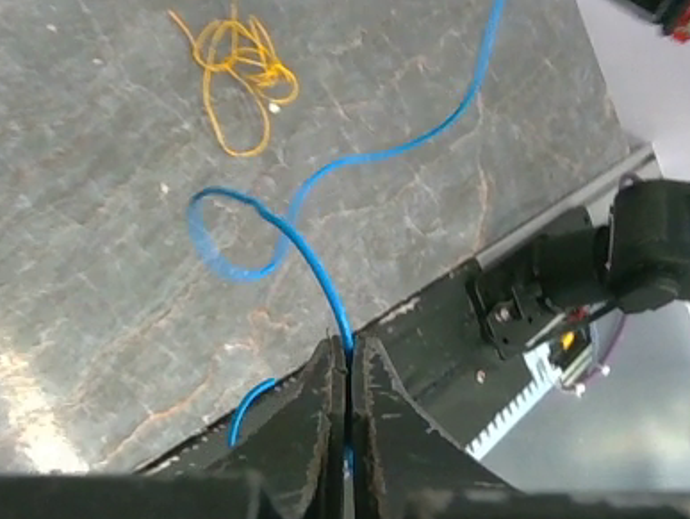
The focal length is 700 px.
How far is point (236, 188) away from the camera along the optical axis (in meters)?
0.41

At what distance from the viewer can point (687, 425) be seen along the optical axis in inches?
28.63

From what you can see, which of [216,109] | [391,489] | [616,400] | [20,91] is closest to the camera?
[391,489]

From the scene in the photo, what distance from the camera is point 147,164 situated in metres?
0.37

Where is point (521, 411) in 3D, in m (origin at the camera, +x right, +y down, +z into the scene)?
(0.138, 0.119, 0.543)

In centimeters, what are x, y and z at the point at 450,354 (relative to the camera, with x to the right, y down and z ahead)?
(7.6, 6.8, 50.1)

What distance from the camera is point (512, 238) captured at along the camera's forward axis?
1.911 feet

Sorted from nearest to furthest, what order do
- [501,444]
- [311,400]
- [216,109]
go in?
[311,400], [216,109], [501,444]

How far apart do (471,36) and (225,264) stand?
33.2 cm

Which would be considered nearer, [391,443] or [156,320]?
[391,443]

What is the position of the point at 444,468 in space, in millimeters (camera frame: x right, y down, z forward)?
(12, 24, 81)

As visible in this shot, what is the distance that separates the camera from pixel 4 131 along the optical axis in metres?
0.33

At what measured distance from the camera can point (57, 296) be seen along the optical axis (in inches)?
12.95

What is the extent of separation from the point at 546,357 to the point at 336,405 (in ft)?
1.67

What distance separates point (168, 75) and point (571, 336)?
407 millimetres

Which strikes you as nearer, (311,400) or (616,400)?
(311,400)

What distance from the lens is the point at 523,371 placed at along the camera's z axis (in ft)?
1.82

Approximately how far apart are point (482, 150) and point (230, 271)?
272mm

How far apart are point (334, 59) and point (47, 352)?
274 mm

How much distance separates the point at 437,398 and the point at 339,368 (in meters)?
0.37

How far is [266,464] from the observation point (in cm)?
8.3

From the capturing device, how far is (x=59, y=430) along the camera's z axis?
1.044 feet

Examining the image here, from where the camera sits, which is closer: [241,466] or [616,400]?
[241,466]
